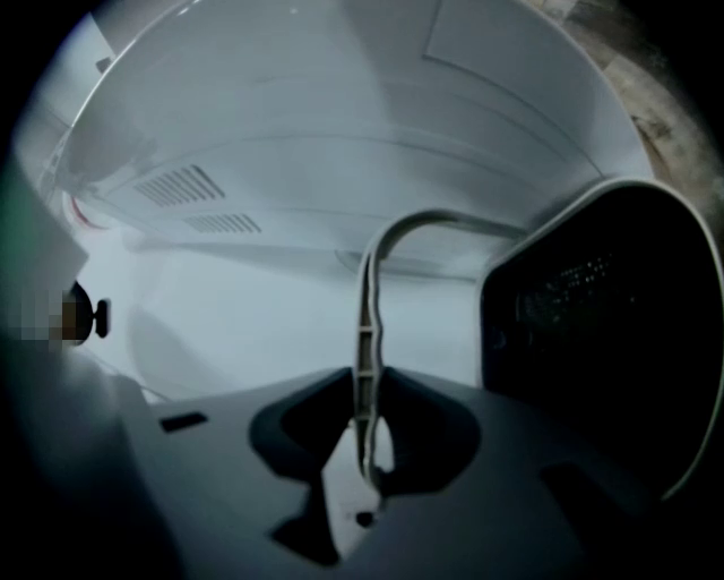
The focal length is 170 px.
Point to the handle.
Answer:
[370,296]

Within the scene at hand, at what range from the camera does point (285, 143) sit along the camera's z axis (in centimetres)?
8.9

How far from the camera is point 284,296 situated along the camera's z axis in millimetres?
263

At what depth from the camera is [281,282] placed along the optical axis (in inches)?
10.50

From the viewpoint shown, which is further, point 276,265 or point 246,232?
point 276,265

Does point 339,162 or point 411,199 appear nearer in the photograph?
point 339,162

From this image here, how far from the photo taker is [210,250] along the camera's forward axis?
0.878ft

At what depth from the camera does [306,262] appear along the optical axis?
27.5cm

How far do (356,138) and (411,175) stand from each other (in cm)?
4.9

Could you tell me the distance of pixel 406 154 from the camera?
0.098 m

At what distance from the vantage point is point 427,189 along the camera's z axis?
12.8cm

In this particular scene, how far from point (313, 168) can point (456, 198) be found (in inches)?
4.84

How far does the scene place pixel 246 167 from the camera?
0.104 meters

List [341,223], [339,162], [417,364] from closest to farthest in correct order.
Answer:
[339,162] < [341,223] < [417,364]

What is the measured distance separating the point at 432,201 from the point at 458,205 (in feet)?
0.086

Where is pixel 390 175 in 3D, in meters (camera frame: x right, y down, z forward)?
(0.021, -0.086, 0.118)

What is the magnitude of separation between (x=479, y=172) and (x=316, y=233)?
0.194 m

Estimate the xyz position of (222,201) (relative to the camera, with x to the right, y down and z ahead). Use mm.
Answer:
(-151, -91, 139)
